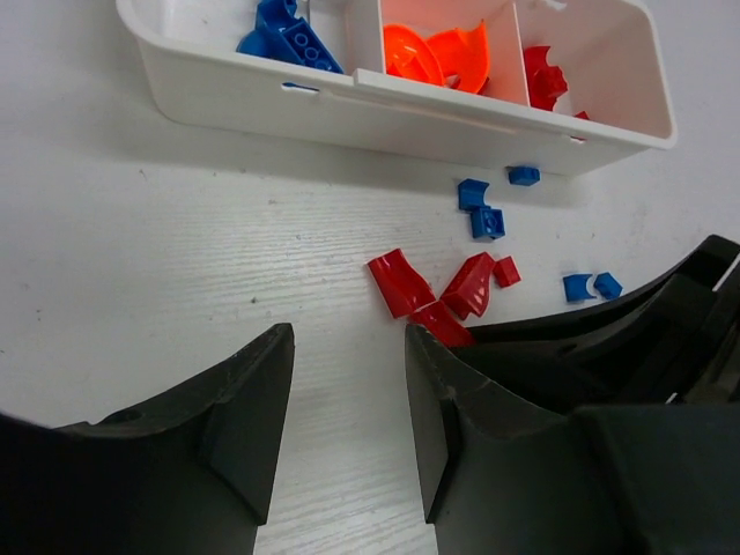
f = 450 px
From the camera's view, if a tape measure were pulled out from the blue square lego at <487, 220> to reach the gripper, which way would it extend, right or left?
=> left
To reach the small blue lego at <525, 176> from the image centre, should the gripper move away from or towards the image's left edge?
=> away from
